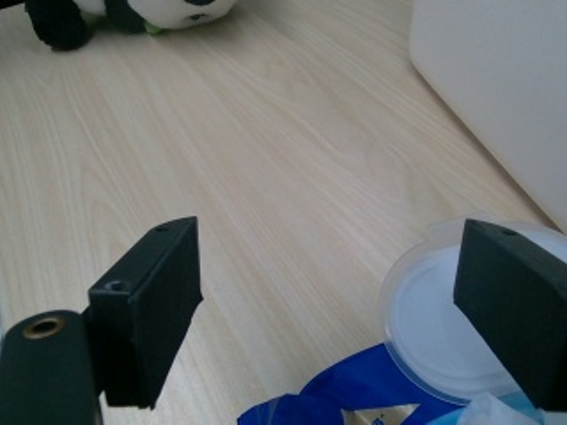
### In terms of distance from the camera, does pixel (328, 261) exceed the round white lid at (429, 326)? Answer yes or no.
yes

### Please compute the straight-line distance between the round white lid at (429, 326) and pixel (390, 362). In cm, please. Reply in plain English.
As the crow flies, the round white lid at (429, 326) to pixel (390, 362) is 2.1 centimetres.

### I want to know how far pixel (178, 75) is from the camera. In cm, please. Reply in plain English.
Looking through the camera, pixel (178, 75) is about 35.5 centimetres away.

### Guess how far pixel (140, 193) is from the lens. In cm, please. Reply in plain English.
Relative to the camera, pixel (140, 193) sits at a depth of 26.5 centimetres.

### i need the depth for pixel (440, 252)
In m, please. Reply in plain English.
From the lens, pixel (440, 252) is about 0.158 metres away.

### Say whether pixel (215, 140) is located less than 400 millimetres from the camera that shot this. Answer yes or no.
yes

